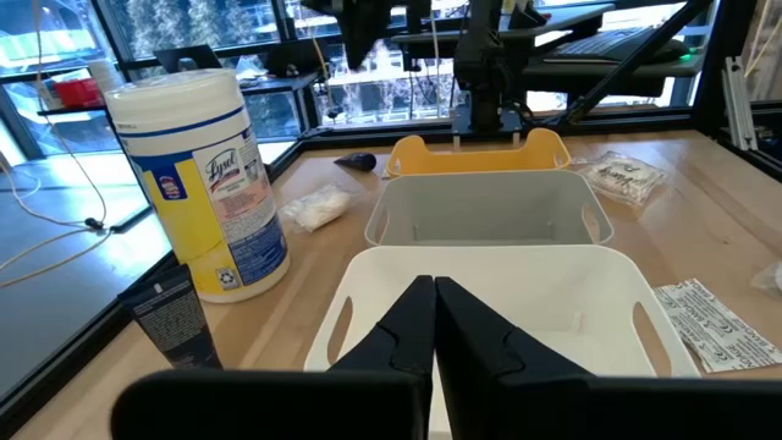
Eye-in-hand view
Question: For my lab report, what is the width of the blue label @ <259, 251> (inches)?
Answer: 2.2

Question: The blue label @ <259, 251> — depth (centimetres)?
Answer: 39.4

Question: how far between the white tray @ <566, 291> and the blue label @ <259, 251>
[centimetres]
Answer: 28.2

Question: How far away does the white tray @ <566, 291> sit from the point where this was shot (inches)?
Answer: 11.4

